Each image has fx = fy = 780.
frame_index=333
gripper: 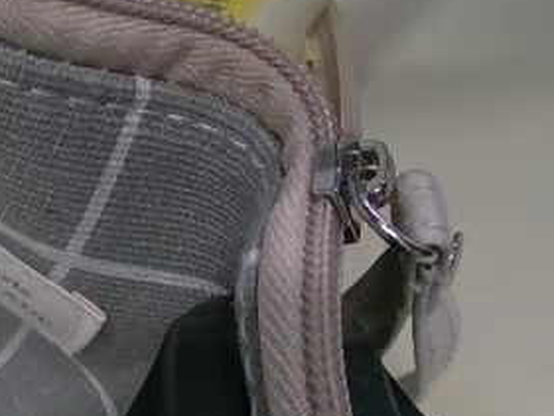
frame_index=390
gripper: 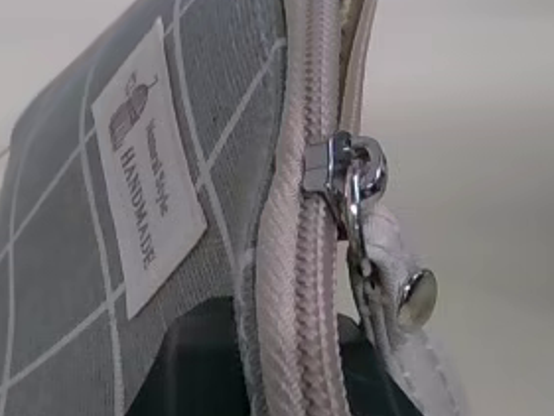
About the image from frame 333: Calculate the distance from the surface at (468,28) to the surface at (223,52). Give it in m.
0.129 m
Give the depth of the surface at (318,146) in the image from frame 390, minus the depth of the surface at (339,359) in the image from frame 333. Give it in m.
0.022 m
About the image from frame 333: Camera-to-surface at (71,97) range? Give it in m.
0.083 m
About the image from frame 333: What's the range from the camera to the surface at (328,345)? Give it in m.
0.068 m
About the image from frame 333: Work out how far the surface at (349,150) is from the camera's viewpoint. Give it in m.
0.077 m
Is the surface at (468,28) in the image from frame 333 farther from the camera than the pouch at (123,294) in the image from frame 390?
yes
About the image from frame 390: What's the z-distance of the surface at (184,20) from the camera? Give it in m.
0.145 m
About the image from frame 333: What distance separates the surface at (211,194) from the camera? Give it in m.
0.085 m
